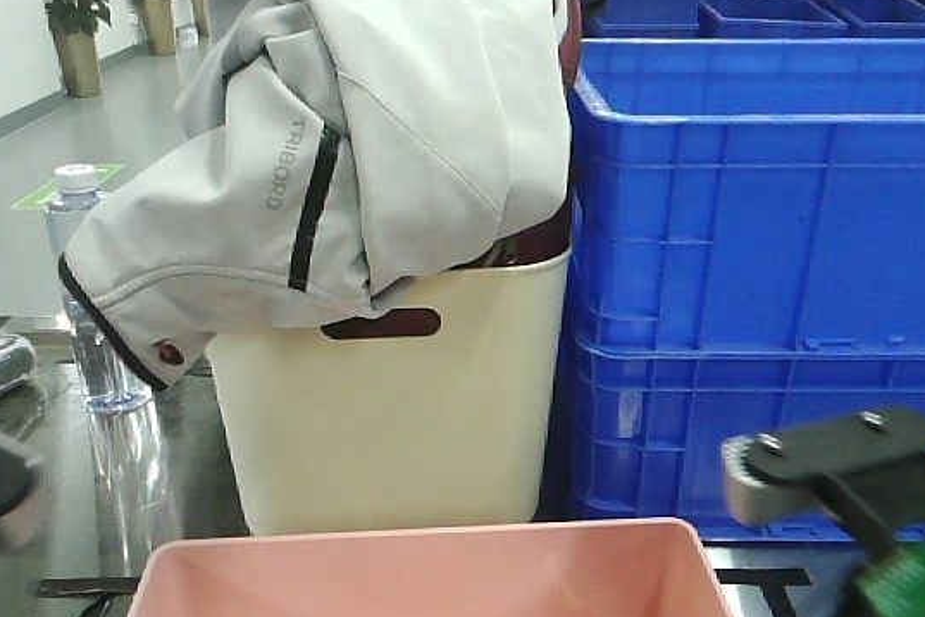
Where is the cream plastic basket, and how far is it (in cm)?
(455, 424), 58.6 cm
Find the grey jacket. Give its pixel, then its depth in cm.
(355, 118), 41.0 cm
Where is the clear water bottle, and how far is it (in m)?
(123, 428), 0.806 m
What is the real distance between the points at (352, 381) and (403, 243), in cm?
15.5
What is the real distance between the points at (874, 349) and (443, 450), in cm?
30.4
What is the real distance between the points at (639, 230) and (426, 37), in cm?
18.1
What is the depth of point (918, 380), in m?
0.593
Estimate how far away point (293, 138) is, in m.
0.415
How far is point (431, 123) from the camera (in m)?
0.428
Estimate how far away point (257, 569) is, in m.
0.510
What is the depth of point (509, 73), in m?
0.484
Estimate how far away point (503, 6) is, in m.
0.515
